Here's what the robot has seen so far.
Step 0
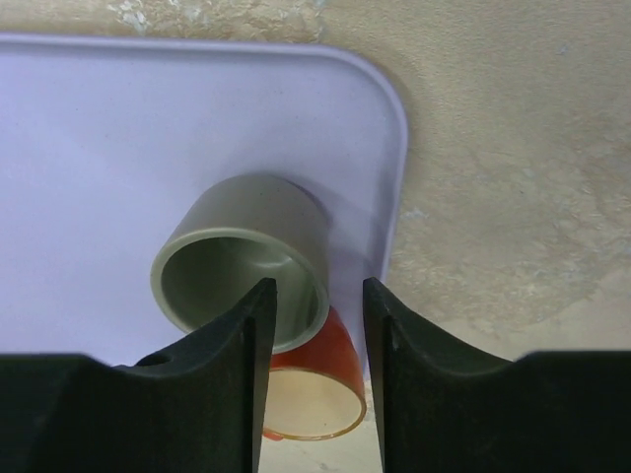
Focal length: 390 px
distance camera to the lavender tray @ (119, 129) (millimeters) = 163
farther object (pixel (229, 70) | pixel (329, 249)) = pixel (329, 249)
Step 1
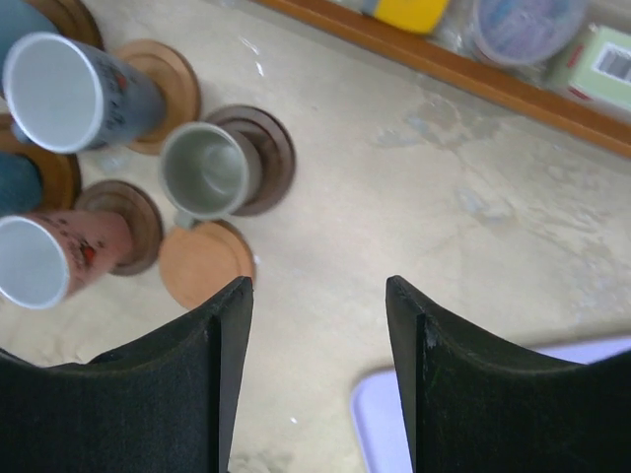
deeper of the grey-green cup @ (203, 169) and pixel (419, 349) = grey-green cup @ (203, 169)
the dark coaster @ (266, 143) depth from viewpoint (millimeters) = 310
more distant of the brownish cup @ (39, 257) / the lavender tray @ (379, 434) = lavender tray
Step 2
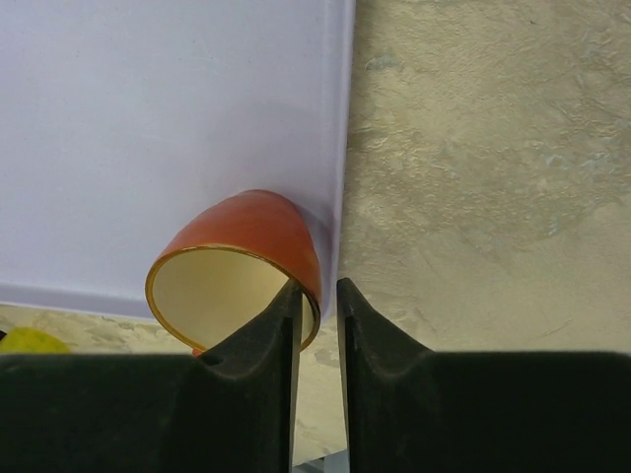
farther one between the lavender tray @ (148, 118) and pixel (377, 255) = pixel (377, 255)
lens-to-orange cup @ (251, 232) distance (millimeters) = 137
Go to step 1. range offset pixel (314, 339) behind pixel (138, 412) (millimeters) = 294
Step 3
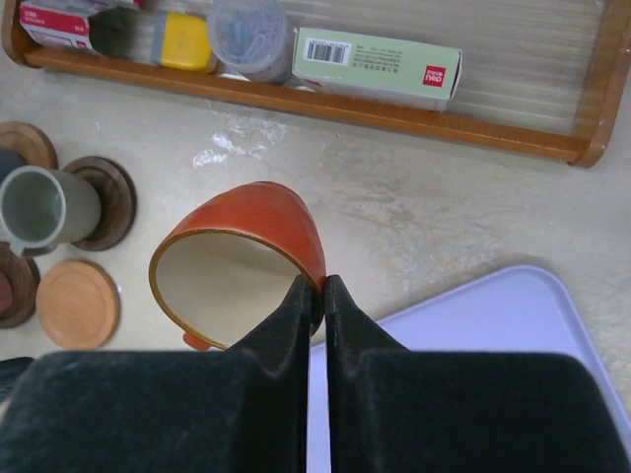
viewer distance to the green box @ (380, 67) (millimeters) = 259
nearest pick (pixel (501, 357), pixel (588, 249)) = pixel (501, 357)
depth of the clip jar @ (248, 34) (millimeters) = 299
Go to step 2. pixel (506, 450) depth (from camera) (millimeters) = 29
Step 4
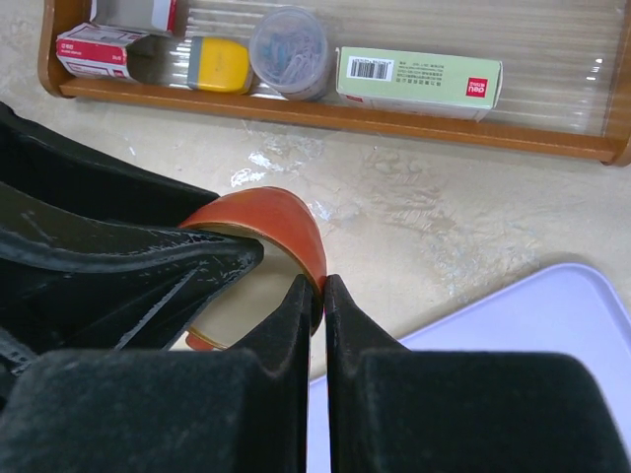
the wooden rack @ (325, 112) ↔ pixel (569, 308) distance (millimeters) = 254
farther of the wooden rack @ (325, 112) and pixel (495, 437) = wooden rack @ (325, 112)
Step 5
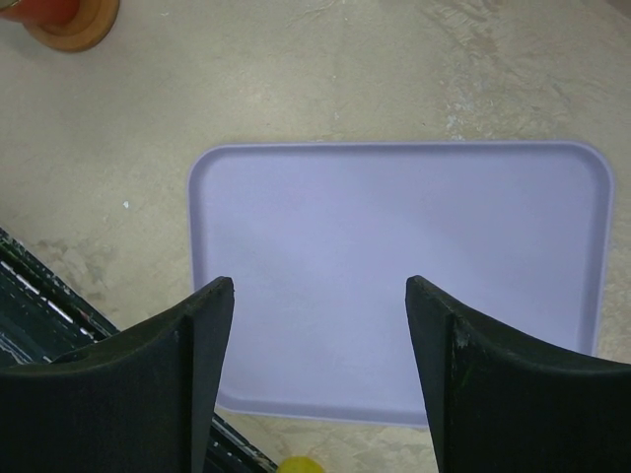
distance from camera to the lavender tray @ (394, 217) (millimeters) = 294
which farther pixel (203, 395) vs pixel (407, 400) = pixel (407, 400)
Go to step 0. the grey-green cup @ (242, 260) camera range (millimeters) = 188
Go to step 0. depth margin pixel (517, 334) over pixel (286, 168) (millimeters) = 62
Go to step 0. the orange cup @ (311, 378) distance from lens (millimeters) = 171
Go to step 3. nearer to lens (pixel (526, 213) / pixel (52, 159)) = pixel (526, 213)
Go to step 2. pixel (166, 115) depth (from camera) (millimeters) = 156
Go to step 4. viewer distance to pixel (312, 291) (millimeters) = 127
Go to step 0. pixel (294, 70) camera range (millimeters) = 144
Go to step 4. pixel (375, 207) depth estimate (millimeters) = 336
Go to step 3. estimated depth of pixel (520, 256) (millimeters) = 305
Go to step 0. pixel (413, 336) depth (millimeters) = 86
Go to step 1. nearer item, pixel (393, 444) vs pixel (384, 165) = pixel (384, 165)
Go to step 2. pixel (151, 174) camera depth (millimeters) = 175
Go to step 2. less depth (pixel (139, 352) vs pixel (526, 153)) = pixel (526, 153)
